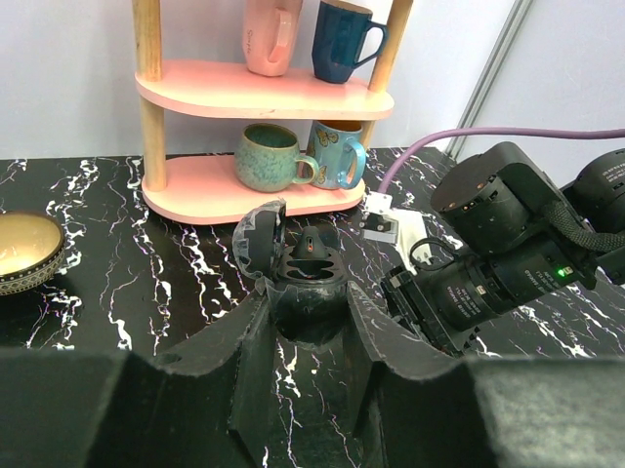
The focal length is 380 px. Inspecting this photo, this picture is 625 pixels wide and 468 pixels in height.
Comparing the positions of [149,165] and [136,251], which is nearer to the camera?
[136,251]

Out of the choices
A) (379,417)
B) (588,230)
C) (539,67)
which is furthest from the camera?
(539,67)

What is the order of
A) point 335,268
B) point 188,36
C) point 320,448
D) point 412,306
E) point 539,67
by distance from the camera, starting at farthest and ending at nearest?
point 539,67 → point 188,36 → point 320,448 → point 412,306 → point 335,268

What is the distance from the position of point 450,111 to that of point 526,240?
810 millimetres

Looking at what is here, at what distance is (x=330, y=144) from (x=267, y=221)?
53.7cm

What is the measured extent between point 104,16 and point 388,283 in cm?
55.3

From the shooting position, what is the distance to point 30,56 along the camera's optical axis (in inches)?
21.18

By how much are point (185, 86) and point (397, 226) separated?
33.6 cm

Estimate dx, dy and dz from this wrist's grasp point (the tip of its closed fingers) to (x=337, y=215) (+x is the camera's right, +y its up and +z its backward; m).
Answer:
(0.044, 0.058, -0.531)

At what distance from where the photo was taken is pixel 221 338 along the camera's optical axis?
86mm

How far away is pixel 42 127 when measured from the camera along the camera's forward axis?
60.3 centimetres

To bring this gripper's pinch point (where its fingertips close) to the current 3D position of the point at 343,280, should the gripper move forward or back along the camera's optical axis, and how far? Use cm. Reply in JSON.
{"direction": "back", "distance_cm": 2.7}

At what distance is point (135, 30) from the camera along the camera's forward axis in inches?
17.58

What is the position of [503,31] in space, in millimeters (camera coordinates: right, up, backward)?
(439, 478, -872)

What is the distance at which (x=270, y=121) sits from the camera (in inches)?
28.97

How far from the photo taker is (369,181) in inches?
31.74

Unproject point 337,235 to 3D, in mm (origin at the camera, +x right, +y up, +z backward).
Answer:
(39, 3, -634)

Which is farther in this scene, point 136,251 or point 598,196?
point 136,251

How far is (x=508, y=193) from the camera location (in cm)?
25.1

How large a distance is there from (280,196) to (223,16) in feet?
0.992

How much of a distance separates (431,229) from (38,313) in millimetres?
608

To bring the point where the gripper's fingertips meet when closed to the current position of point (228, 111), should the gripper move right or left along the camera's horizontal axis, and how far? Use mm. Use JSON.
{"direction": "left", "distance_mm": 104}

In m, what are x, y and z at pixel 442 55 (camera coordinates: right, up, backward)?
(0.292, 0.413, -0.854)

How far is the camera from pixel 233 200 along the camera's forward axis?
599mm

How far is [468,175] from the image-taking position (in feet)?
0.886

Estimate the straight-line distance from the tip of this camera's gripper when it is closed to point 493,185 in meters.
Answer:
0.163

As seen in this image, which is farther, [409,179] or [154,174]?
[409,179]
